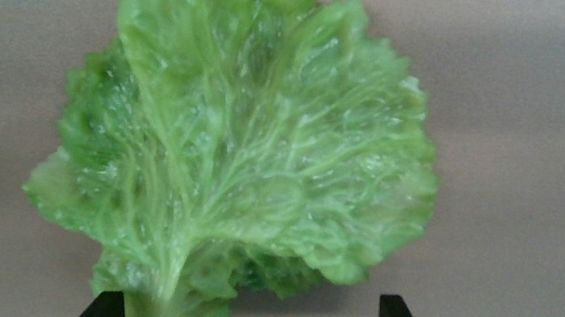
fingertip distance (the ruffled green lettuce leaf): 6.4 centimeters
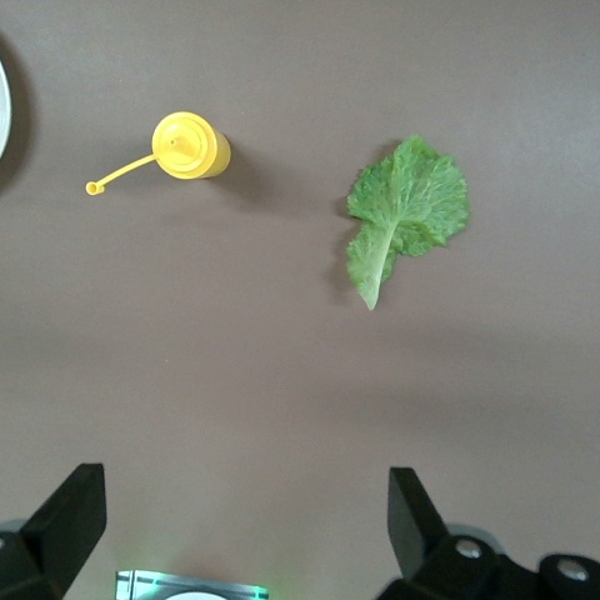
fingertip distance (the green lettuce leaf): 38.0 centimeters
